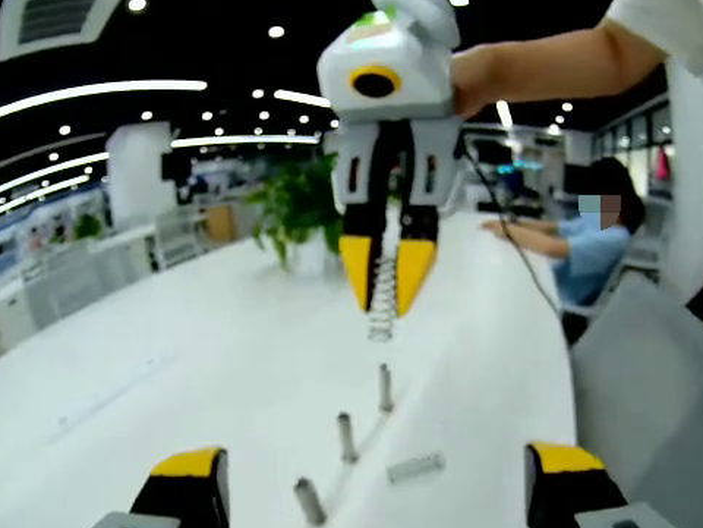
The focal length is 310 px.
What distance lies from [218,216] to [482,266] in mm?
3921

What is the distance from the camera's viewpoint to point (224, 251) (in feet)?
3.836

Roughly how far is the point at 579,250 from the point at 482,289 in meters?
0.476

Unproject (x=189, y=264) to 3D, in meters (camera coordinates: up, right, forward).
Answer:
(0.013, -0.588, 1.027)

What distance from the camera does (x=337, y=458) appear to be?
253 millimetres

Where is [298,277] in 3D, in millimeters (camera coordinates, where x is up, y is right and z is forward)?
(-33, -133, 768)

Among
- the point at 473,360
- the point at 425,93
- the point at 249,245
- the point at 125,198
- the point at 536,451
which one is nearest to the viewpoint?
the point at 536,451

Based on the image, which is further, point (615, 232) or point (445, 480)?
point (615, 232)

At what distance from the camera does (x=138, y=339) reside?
1.658ft

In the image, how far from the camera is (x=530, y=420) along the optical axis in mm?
263

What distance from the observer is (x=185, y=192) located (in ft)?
15.863

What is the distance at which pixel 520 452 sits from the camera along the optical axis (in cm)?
22.6

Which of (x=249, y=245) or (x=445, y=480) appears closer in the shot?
(x=445, y=480)

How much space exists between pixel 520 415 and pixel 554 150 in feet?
19.551

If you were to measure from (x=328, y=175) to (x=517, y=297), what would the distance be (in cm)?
48.7

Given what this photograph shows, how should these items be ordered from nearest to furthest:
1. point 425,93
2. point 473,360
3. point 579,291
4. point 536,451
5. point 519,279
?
1. point 536,451
2. point 425,93
3. point 473,360
4. point 519,279
5. point 579,291

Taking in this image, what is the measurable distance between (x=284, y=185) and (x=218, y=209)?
3.694 metres

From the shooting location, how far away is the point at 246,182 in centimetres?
556.1

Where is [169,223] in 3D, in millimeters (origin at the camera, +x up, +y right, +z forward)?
(452, -1812, 2714)

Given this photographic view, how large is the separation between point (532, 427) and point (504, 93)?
332 mm

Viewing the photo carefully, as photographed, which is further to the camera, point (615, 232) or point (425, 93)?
point (615, 232)

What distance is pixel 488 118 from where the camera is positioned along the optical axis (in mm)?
5141

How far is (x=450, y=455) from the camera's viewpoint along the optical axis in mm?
241
